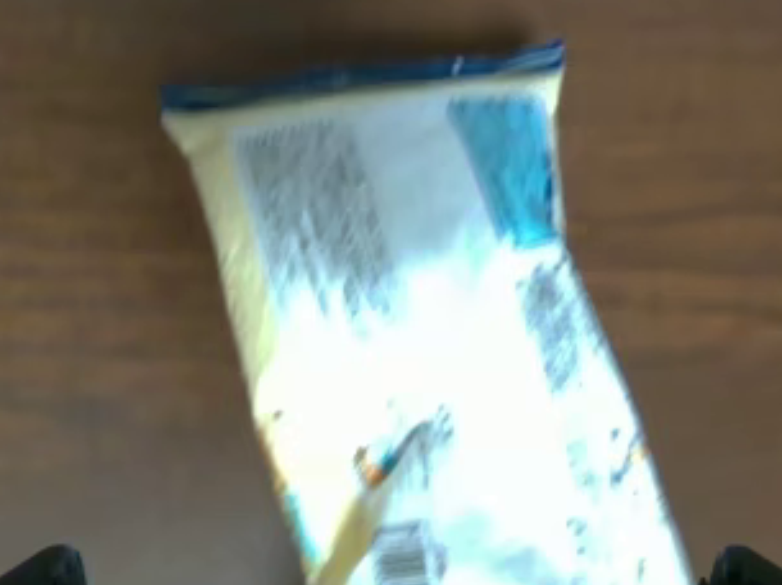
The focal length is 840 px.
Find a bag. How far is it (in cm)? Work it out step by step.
Pixel: (442, 406)
Edge pixels: (257, 425), (609, 353)
Span in pixels = √((609 - 257)² + (425 - 353)²) = 359 px
True span ≈ 10.6 cm
Depth = focal length · true span / span in pixels = 840 · 10.6 / 359 = 24.8 cm
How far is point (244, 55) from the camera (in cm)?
29.2
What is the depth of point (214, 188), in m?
0.255
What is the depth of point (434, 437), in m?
0.248
